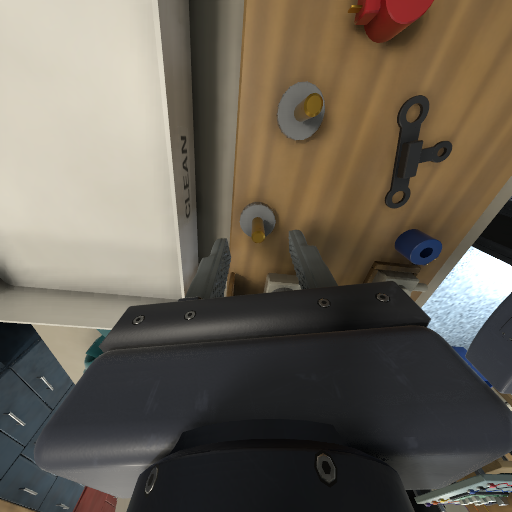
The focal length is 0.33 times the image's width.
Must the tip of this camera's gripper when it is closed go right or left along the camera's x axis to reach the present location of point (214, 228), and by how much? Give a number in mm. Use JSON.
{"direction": "left", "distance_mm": 52}

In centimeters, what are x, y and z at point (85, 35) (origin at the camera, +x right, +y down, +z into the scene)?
(-12.8, -16.6, 14.3)

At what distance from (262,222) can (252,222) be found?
0.010 meters

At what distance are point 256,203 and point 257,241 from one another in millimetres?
48

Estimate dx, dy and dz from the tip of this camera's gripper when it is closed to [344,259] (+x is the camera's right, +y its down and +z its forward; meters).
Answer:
(0.110, 0.014, 0.078)

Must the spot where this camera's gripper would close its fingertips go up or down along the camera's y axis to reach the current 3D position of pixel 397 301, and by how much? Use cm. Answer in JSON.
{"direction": "down", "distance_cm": 2.6}

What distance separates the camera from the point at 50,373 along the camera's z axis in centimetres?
128.7

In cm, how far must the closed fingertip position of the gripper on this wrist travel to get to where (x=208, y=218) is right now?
8.9

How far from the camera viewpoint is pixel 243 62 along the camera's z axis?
14.7cm

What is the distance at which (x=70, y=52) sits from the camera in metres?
0.147

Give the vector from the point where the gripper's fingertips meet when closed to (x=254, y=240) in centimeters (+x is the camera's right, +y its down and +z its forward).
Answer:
(-0.4, -0.4, 0.8)

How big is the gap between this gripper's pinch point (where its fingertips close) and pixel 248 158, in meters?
0.086

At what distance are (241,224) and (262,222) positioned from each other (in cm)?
2.5

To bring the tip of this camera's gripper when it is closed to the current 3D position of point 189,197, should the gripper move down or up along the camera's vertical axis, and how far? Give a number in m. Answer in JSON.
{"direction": "up", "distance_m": 0.047}

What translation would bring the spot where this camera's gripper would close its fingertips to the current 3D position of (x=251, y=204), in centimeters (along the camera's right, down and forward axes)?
(-0.7, -4.4, 3.4)

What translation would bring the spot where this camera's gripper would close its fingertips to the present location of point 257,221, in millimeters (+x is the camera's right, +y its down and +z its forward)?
(-1, -24, 24)

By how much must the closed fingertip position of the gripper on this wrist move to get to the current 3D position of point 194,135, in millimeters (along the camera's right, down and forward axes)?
(-61, -104, 16)

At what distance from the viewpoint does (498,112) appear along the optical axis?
0.165 metres

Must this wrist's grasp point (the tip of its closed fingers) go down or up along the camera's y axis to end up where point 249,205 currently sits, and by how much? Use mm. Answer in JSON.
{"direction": "up", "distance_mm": 43}

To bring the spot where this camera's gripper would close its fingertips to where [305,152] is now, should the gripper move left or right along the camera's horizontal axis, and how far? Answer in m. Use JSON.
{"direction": "right", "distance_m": 0.044}
